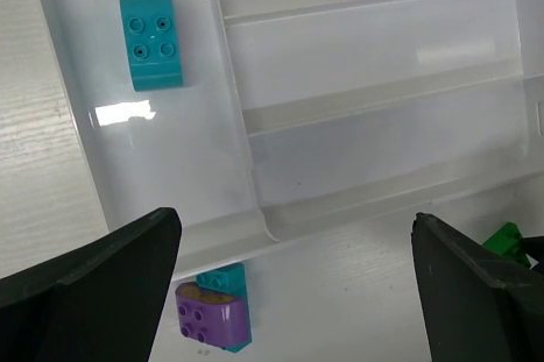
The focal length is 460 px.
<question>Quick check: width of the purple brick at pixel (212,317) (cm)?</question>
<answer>3 centimetres</answer>
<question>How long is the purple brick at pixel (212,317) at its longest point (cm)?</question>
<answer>5 centimetres</answer>
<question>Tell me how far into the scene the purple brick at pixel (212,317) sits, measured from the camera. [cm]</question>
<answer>31 centimetres</answer>
